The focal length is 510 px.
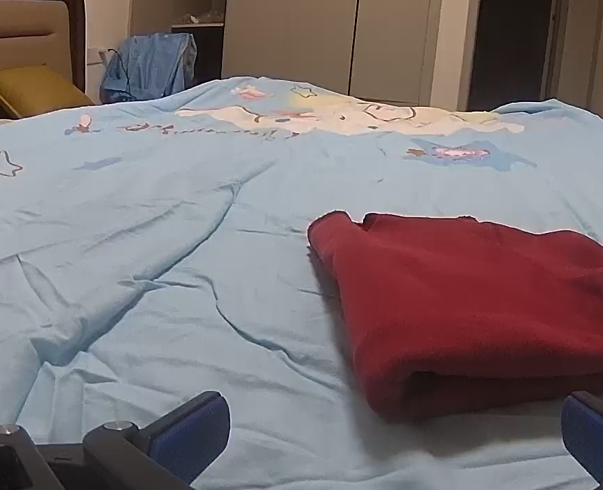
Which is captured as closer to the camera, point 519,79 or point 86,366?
point 86,366

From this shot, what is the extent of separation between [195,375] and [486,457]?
0.581 ft

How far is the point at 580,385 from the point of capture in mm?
278

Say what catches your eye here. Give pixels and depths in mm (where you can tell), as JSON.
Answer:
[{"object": "light blue bedspread", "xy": [114, 245], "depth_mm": 467}, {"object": "dark red garment", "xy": [486, 307]}, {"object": "dark doorway", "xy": [517, 18], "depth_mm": 4024}]

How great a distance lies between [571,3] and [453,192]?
3965mm

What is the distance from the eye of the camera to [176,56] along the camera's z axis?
269.3 cm

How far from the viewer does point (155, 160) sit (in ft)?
2.783

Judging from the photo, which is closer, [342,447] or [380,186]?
[342,447]

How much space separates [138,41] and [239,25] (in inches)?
26.06

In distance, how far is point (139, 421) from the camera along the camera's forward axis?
0.873ft

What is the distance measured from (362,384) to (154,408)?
120mm

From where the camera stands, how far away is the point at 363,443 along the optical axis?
0.862ft

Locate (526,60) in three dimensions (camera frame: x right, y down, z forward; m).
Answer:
(1.965, -1.698, 4.130)

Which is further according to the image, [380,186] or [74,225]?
[380,186]

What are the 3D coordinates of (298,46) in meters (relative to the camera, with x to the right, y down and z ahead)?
(-0.050, -1.208, 3.000)

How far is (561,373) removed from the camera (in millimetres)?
263

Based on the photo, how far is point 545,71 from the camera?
4.050 metres

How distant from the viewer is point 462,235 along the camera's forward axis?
0.454 meters
